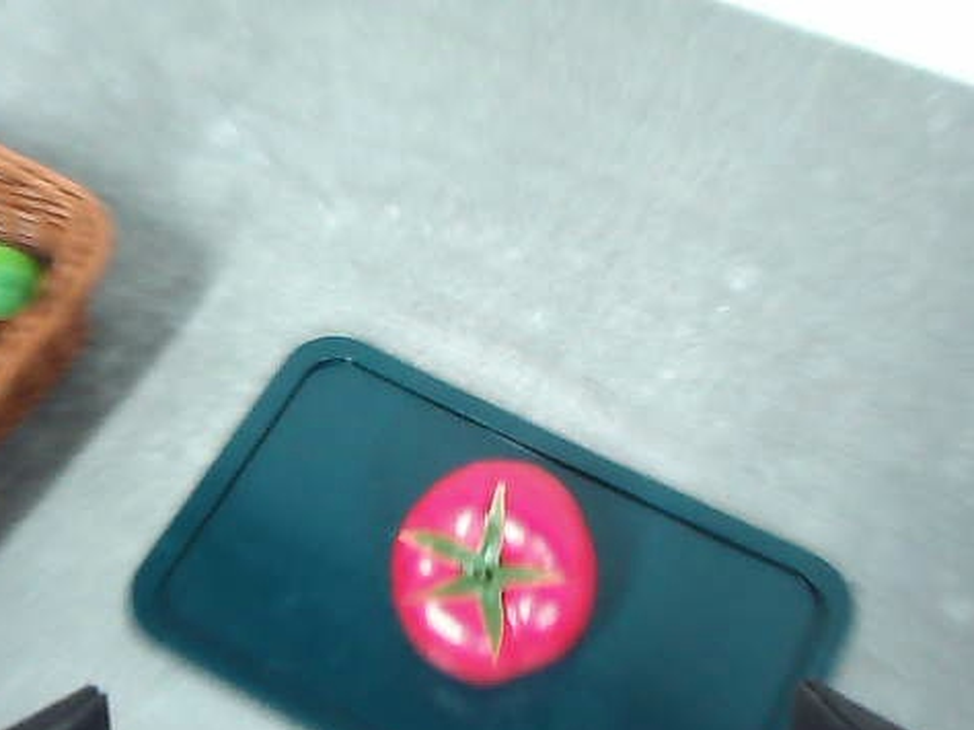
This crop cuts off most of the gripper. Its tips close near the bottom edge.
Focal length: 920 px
[request] How much further along its pointing direction must the tool tip go to reach the level of the tomato?
[reply] about 0.179 metres
[request] how far is the hand from the tray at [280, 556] at the finger tips
[reply] about 0.278 metres
[request] The gripper must shift which way to line up with the tomato, left or right?
[reply] right
